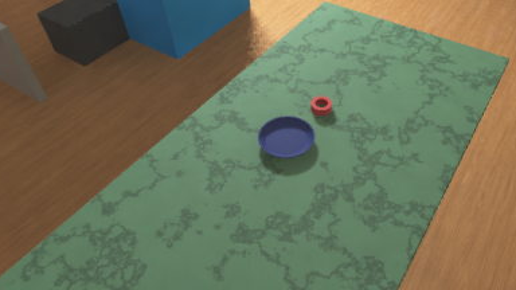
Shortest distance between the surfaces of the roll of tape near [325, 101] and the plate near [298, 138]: 4.6 cm
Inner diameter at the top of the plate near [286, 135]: 12.3 cm
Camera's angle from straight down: 42°
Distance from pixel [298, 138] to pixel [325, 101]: 13.6 cm
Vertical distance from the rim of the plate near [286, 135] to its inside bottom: 1.3 cm
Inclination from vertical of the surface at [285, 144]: 90°
